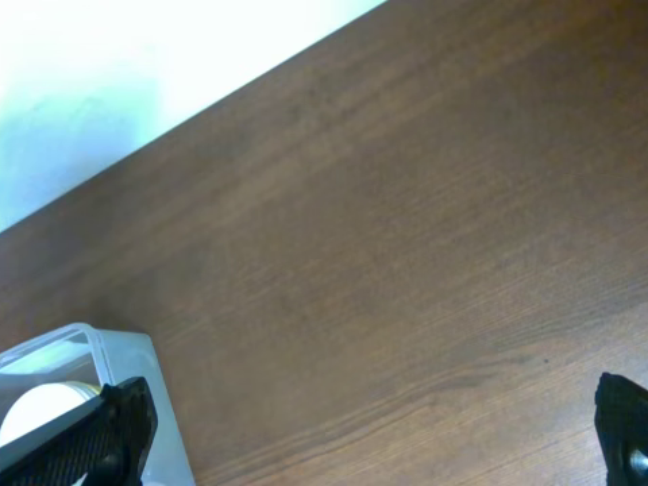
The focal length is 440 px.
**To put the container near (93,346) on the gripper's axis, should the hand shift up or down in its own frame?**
Down

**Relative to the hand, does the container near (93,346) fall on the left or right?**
Left

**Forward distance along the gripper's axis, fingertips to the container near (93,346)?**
Around 9.8 in

